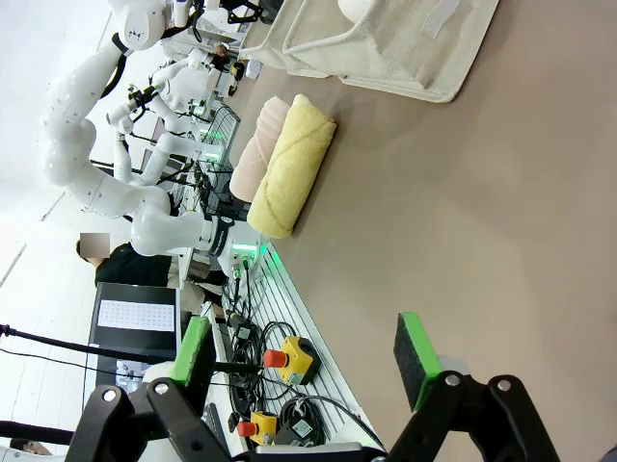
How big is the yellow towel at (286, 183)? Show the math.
Real size ≈ 21.7 cm
Opposite edges: (265, 235), (317, 108)
Size in the image = sqrt((317 - 265)^2 + (235 - 108)^2) = 137 px
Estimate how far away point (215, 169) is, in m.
2.088
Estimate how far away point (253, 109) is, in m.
1.051
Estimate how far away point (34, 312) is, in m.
2.348
